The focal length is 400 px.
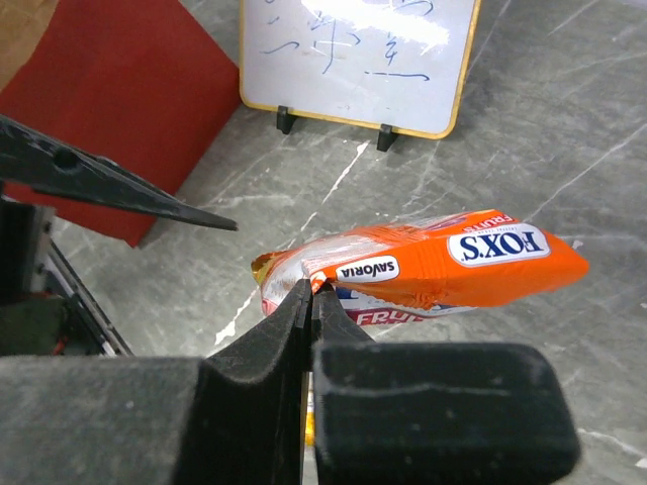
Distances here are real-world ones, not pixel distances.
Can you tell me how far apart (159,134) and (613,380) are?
0.56 meters

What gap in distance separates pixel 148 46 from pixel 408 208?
1.117 ft

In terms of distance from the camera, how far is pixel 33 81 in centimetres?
35.4

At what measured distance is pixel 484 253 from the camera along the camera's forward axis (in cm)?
14.6

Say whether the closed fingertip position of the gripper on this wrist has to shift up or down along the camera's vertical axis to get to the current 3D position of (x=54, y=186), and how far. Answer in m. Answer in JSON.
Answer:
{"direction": "up", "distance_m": 0.036}

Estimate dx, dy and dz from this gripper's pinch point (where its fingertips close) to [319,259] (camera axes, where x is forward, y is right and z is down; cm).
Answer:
(0.1, -0.1, -0.9)

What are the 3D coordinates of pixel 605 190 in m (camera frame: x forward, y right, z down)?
(0.392, 0.273, -0.049)

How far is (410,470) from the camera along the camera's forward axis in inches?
1.15

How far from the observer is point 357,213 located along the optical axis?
485mm

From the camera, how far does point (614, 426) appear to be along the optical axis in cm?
34.6

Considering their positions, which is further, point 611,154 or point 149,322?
point 149,322

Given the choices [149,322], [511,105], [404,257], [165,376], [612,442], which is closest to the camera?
[165,376]

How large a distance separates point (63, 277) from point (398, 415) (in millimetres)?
769

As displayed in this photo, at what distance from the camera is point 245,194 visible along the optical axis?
0.55 meters

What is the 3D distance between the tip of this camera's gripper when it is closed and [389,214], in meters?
0.33

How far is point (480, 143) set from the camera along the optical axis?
45.0 cm

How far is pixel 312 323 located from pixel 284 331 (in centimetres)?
1.2

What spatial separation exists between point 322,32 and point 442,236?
0.40 m

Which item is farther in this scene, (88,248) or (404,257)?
(88,248)

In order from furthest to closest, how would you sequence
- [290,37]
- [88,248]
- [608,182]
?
[88,248] → [290,37] → [608,182]

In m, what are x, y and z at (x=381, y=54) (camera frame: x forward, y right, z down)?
(0.444, 0.057, -0.209)

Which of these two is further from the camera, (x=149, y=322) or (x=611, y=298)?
(x=149, y=322)

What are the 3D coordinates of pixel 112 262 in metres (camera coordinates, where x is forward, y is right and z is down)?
(0.618, -0.342, 0.035)

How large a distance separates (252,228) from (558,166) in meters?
0.37

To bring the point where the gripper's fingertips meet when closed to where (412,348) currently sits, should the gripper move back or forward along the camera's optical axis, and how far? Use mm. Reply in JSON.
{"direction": "back", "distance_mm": 115}

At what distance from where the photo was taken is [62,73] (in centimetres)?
37.1

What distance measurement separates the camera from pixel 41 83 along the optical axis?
0.36 meters
